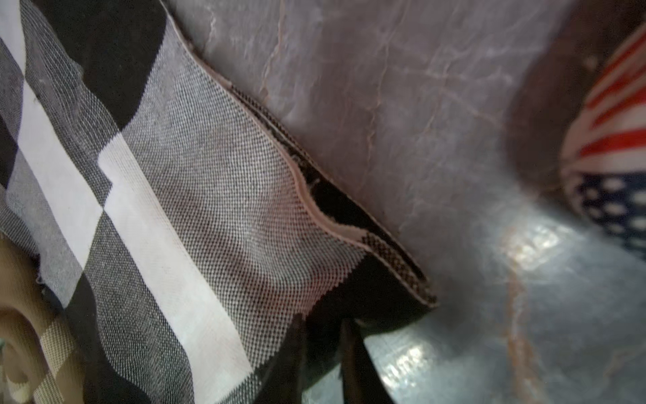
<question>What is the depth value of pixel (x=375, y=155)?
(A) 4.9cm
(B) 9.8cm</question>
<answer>B</answer>
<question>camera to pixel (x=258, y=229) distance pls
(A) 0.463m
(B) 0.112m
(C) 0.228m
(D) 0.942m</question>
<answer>B</answer>
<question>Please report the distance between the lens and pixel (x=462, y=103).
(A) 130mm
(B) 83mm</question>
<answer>B</answer>
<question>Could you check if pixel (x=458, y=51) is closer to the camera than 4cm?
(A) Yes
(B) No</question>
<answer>B</answer>
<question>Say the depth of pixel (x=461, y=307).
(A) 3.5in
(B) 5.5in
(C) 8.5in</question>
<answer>A</answer>
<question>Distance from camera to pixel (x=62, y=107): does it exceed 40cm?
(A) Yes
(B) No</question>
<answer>B</answer>
